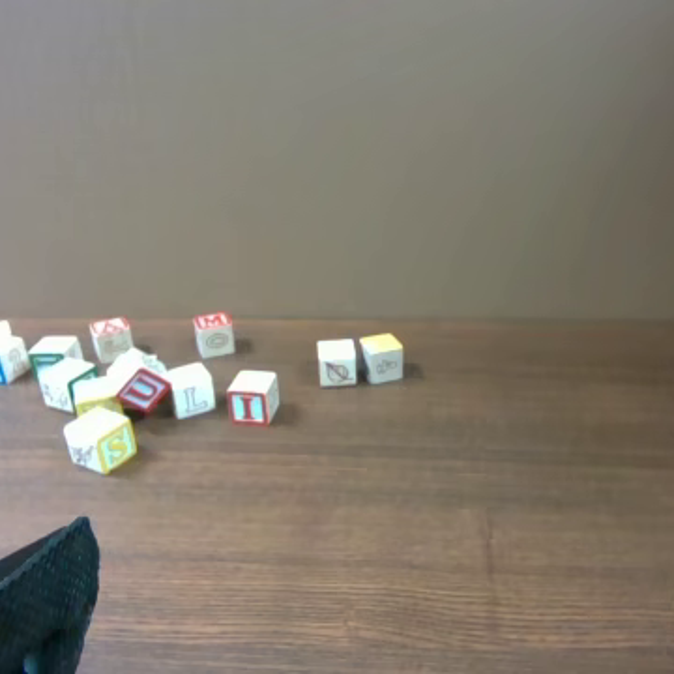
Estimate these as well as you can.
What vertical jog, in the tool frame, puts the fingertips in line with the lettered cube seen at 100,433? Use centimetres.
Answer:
down: 15.1
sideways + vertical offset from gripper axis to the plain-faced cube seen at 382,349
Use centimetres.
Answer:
left: 0.9 and down: 15.0
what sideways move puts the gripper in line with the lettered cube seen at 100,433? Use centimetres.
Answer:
left: 19.1
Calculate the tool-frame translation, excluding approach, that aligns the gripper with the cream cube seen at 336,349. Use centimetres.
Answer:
left: 4.8 and down: 14.9
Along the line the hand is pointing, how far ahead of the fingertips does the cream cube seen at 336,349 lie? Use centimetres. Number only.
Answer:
38.3
